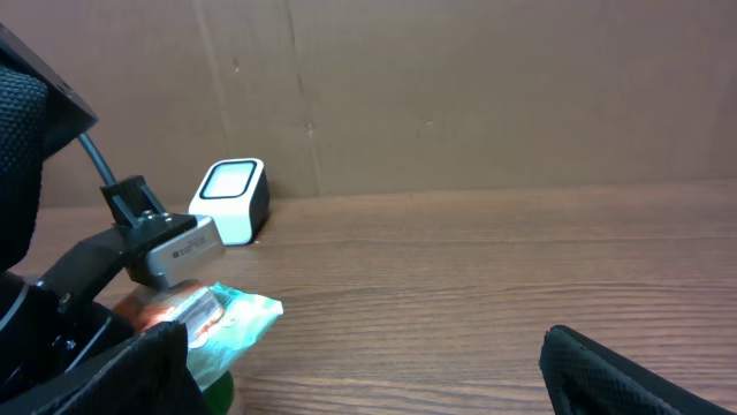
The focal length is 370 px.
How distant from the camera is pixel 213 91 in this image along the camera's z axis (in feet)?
1.958

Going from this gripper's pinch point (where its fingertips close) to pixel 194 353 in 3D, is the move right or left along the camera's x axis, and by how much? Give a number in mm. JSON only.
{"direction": "left", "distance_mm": 84}

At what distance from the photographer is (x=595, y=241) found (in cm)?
43.9

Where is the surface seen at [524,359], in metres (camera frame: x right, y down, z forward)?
(0.129, 0.123, 0.300)

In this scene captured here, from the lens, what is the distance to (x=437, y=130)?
1.899ft

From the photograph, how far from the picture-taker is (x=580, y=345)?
3.13 inches

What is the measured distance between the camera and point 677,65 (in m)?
0.501

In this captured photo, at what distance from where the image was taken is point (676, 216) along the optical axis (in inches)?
18.58

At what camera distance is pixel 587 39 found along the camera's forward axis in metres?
0.501

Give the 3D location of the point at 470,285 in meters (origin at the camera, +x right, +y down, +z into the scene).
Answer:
(0.110, 0.083, 0.390)

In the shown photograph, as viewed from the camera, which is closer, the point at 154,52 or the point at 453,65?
the point at 453,65

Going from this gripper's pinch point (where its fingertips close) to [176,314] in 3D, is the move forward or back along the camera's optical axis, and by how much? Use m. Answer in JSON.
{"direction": "forward", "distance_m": 0.091}

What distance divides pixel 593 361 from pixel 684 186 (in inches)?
25.15

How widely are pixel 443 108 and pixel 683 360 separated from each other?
1.330 ft

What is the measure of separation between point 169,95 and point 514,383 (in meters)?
0.628

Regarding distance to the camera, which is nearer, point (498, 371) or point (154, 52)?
point (498, 371)

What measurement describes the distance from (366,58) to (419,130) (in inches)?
5.28

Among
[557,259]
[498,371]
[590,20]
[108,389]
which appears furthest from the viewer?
[590,20]

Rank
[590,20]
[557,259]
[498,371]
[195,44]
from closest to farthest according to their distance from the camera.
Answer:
[498,371], [557,259], [590,20], [195,44]

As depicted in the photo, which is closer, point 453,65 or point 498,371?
point 498,371

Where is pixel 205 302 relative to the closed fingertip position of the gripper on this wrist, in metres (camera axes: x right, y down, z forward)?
(-0.083, 0.016, 0.100)

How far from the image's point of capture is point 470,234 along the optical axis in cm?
48.2

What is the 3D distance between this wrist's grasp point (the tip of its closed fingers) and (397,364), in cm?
23.5

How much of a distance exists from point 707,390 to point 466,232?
0.884ft

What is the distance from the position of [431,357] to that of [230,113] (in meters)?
0.491

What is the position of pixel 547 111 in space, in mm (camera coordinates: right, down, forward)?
(268, -139, 546)

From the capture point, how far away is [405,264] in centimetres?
43.7
